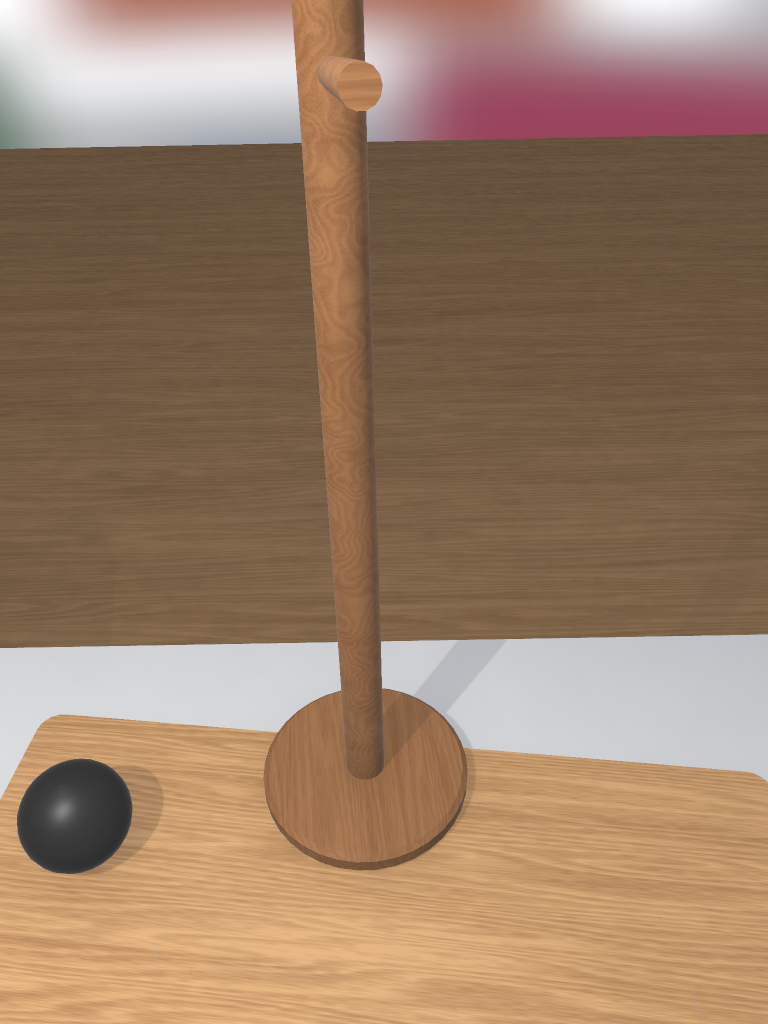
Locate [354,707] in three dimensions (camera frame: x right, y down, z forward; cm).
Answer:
(-1.5, 10.0, 43.8)

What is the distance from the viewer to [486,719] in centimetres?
52.8

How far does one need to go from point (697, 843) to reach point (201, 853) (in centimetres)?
26.7

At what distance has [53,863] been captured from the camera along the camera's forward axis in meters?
0.422

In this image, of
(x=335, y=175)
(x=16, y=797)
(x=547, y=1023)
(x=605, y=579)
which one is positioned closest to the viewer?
(x=335, y=175)

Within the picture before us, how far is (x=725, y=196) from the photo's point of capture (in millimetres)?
3662

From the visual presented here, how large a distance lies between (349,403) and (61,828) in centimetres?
26.1

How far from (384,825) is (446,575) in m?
1.366

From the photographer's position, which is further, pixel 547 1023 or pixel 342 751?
pixel 342 751

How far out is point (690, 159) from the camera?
408.3 cm

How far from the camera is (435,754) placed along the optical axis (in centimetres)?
48.9

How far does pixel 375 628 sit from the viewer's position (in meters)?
0.407

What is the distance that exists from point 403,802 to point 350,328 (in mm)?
275

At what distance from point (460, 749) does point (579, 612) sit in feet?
4.197

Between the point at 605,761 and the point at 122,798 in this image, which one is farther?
the point at 605,761

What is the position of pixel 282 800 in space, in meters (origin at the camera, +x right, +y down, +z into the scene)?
(-0.056, 0.158, 0.467)

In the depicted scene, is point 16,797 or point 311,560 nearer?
point 16,797

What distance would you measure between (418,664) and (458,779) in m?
0.102

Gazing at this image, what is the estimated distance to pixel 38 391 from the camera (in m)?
2.452

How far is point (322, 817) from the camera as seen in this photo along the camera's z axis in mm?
458

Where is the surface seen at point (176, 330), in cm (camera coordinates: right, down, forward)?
(-66.8, -58.4, 274.3)

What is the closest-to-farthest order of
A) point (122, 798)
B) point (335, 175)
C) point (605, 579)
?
point (335, 175) < point (122, 798) < point (605, 579)

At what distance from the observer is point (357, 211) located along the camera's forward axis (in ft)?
0.927
